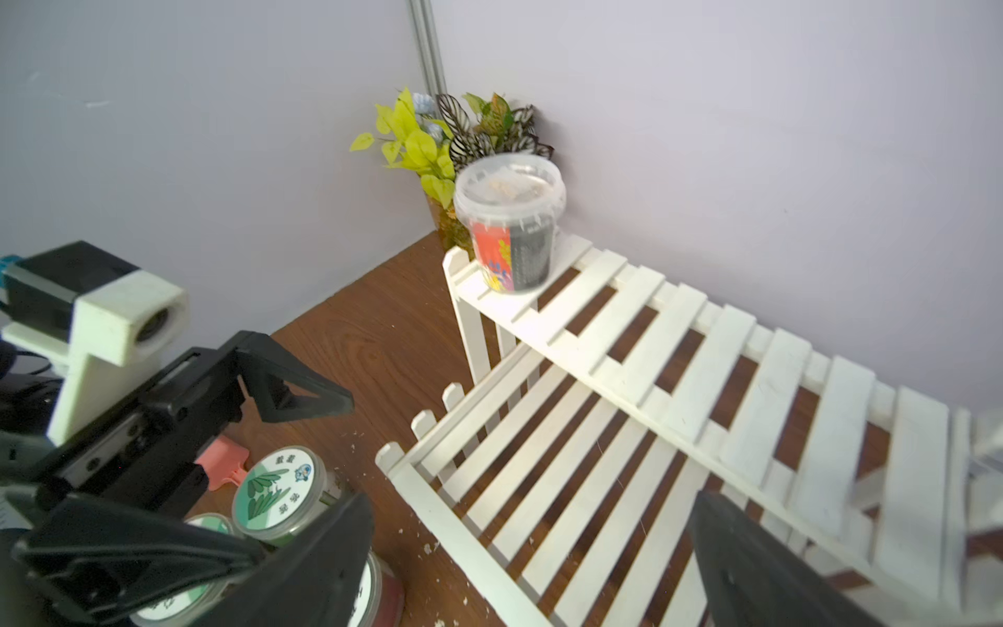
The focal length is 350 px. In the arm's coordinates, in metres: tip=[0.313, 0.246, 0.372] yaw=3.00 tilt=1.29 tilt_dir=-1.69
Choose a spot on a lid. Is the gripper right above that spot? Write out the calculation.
Lid: pixel (510, 188)
Spot straight below the gripper: (545, 591)
Error right in the picture ≈ -0.012 m
Error up in the picture ≈ 0.181 m
Picture right, in the arm's axes = (cos(yaw), sin(yaw)) = (cos(3.00), sin(3.00)) = (-0.990, 0.141)
Picture up, in the arm's axes = (-sin(yaw), cos(yaw)) = (-0.141, -0.990)
Move = error right × picture right + error up × picture up = -0.012 × (-0.990, 0.141) + 0.181 × (-0.141, -0.990) = (-0.014, -0.181) m
New position = tip + move = (0.313, 0.246) + (-0.014, -0.181) = (0.299, 0.065) m
Length of the move = √((-0.014)² + (-0.181)²) = 0.182 m
Lined up (within 0.02 m)? 0.182 ≥ 0.02, so no
